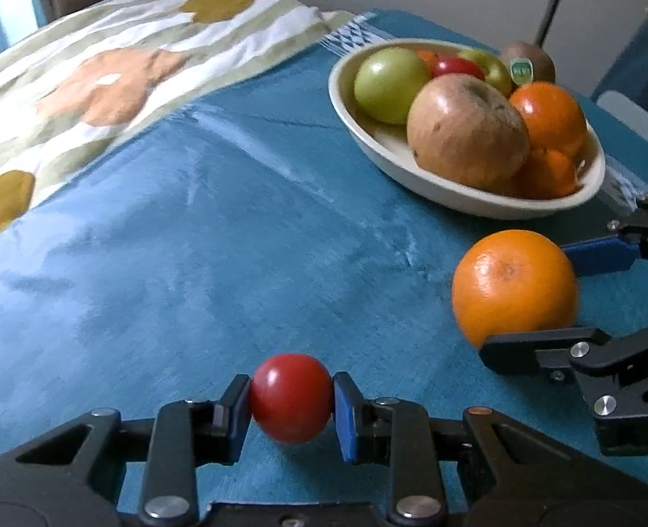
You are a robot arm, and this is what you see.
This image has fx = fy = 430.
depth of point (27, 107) 63cm.
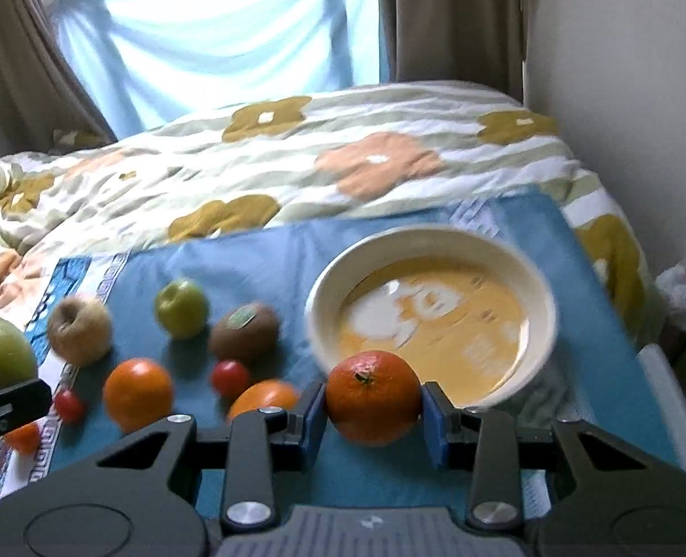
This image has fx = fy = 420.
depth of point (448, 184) 85cm.
